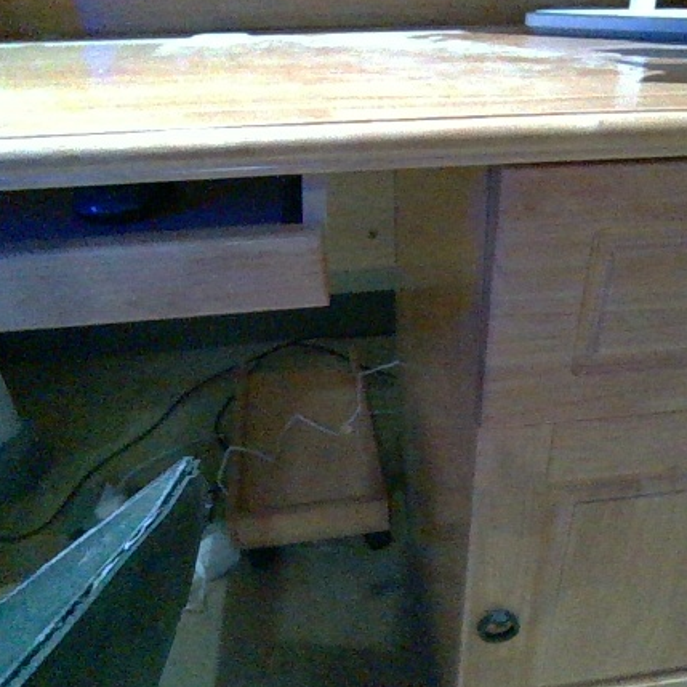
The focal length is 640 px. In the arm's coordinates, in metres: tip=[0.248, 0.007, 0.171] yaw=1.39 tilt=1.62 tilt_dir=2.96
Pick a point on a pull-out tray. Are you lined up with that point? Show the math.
Pull-out tray: pixel (104, 277)
Going straight down, the gripper lands at: (456, 524)
Offset right in the picture ≈ -0.175 m
Offset up in the picture ≈ 0.246 m
Picture right, in the arm's axes = (cos(yaw), sin(yaw)) = (cos(1.39), sin(1.39)) = (0.180, 0.984)
Picture up, in the arm's axes = (-sin(yaw), cos(yaw)) = (-0.984, 0.180)
Move = offset right × picture right + offset up × picture up = -0.175 × (0.180, 0.984) + 0.246 × (-0.984, 0.180) = (-0.274, -0.128) m
New position = tip + move = (0.248, 0.007) + (-0.274, -0.128) = (-0.026, -0.121) m
Distance to move = √((-0.274)² + (-0.128)²) = 0.302 m
Lined up (within 0.02 m)? 0.302 ≥ 0.02, so no
